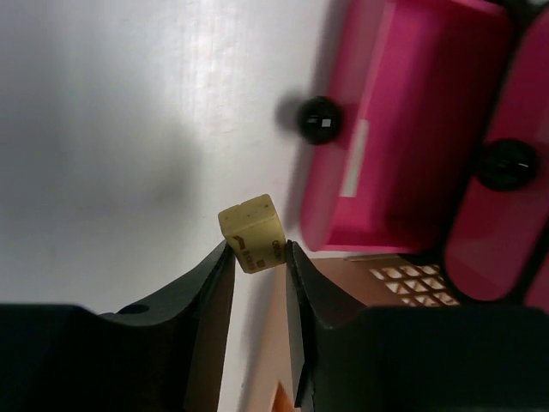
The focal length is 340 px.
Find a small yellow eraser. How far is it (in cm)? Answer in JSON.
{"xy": [252, 231], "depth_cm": 13.3}
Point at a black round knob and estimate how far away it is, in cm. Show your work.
Position in the image: (508, 166)
Endpoints: (506, 139), (506, 190)
Size in pixels = 190 − 139 = 51 px
Actual size ≈ 2.9 cm
Distance = focal length × actual size ÷ size in pixels = 340 × 2.9 ÷ 51 = 19.3 cm
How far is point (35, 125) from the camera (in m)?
0.175
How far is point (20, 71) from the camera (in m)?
0.164
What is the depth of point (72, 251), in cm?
20.8
